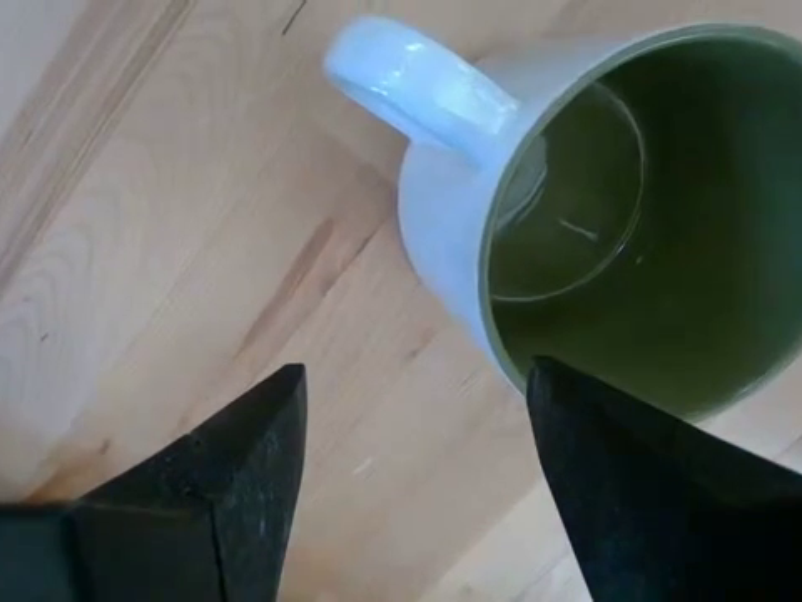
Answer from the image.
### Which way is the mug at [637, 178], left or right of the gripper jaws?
right

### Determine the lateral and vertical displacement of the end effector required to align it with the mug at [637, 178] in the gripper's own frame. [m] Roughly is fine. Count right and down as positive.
(0.09, -0.03)

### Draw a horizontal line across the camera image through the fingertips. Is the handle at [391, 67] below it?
no

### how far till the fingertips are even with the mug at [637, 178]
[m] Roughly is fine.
0.11

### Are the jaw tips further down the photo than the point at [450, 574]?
no

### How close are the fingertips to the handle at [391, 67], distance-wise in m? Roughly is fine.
0.07

